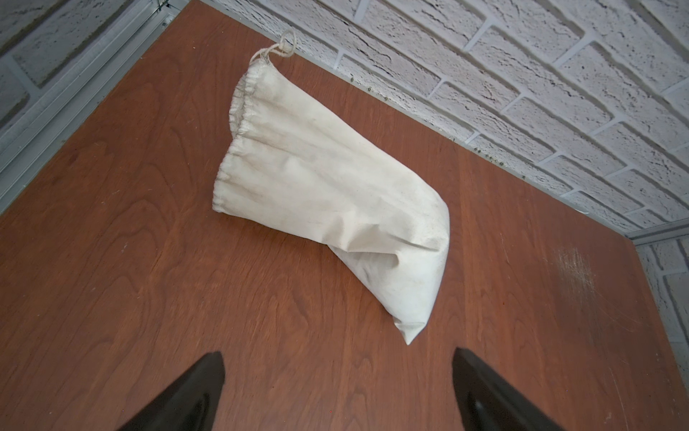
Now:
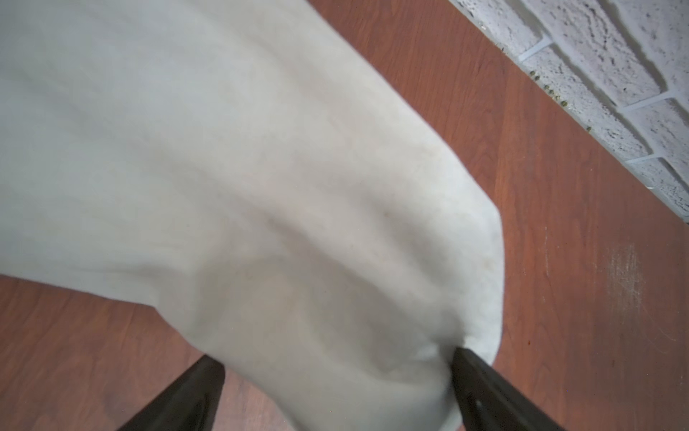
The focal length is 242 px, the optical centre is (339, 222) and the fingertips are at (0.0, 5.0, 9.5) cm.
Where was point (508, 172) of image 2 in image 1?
[468, 202]
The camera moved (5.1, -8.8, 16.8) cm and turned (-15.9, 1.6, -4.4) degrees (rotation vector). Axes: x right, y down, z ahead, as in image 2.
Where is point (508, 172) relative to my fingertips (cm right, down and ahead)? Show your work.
Same point in image 1: (468, 202)
Lens distortion: small
Corrected for the turn = (468, 202) rotated by (15.9, -1.6, 4.4) degrees = (470, 142)
Parallax in x = 470 − 508 = -38 px
Pixels from centre = 470 − 339 = 131 px
Depth = (focal length × move right − pixels from centre × move ahead) / parallax = (242 × 5.1 − 131 × 16.8) / (-38) = (1234.2 − 2200.8) / (-38) = -966.6 / (-38) = 25.4 cm
Right of the camera ≈ 17.7 cm
Down from the camera ≈ -4.9 cm
From the fingertips = (right, down, depth) − fingertips = (17.7, -4.9, 25.4) − (0.0, 5.0, 9.5) = (17.7, -9.9, 15.9) cm
Between the fingers? no
